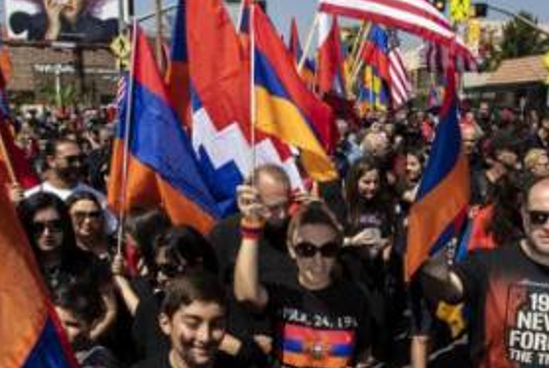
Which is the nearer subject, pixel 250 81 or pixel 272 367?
pixel 272 367

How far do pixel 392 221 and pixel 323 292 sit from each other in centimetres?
256

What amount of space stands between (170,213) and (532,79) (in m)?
35.2

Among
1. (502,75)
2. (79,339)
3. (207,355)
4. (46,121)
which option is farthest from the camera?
(502,75)

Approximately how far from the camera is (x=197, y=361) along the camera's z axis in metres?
2.61

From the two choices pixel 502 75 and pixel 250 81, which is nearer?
pixel 250 81

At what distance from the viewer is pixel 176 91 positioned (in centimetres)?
507

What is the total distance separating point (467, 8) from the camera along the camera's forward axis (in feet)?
79.6

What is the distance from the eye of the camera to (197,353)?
102 inches

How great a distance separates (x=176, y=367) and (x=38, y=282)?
4.24 ft

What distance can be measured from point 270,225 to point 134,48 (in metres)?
1.29

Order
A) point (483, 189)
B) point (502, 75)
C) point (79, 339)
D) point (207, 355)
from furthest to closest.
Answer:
point (502, 75) > point (483, 189) > point (79, 339) > point (207, 355)

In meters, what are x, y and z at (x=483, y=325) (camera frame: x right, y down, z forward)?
(0.90, 0.61, 2.99)

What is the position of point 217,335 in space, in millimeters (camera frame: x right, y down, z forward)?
(-205, 555, 2614)

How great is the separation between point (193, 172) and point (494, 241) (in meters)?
2.16

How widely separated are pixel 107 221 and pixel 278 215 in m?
1.35

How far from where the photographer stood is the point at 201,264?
360 centimetres

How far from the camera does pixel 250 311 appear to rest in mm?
3289

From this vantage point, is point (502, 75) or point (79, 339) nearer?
point (79, 339)

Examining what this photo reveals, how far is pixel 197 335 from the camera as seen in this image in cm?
258

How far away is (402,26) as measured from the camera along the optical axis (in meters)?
5.06

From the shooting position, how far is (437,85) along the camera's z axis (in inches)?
766

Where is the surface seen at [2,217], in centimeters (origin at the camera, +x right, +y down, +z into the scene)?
(-51, 7, 142)
